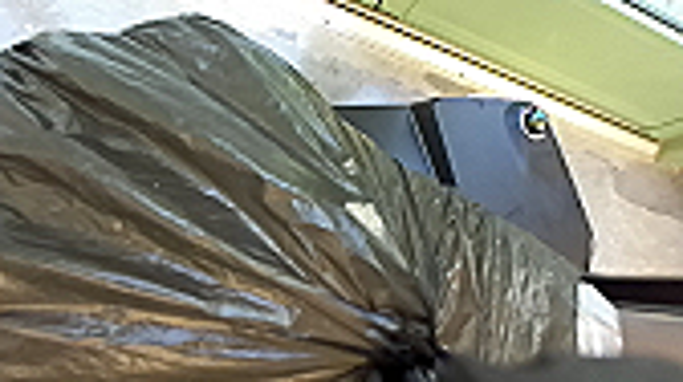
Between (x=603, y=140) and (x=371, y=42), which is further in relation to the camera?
(x=603, y=140)

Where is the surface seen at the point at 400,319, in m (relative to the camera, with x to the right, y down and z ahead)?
(0.020, 0.043, 0.125)

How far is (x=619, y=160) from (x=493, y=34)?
600 mm

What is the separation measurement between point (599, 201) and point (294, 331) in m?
1.276

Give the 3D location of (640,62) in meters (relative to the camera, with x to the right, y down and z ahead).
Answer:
(0.921, -0.396, 1.133)

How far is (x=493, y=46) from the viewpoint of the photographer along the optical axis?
39.34 inches

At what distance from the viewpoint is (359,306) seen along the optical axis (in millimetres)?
123

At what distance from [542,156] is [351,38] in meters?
0.495

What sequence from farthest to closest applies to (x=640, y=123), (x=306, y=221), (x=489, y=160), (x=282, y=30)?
(x=640, y=123) → (x=282, y=30) → (x=489, y=160) → (x=306, y=221)

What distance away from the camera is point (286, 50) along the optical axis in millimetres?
813

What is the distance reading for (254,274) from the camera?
0.119 metres

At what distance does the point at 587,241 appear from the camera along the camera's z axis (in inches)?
24.67

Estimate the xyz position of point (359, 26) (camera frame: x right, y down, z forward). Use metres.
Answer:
(0.044, -0.394, 0.879)

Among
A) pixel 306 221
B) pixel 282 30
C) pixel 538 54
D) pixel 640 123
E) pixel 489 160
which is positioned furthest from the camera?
pixel 640 123

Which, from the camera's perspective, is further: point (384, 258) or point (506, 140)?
point (506, 140)

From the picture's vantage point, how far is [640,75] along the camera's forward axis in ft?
3.825

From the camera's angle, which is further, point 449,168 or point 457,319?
point 449,168

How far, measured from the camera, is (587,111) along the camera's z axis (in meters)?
1.160

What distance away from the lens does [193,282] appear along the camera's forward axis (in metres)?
0.119

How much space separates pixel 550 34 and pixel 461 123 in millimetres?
735

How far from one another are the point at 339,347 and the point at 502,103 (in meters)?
0.597

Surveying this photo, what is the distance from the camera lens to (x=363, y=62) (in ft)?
2.833

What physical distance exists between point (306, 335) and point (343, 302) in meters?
0.015
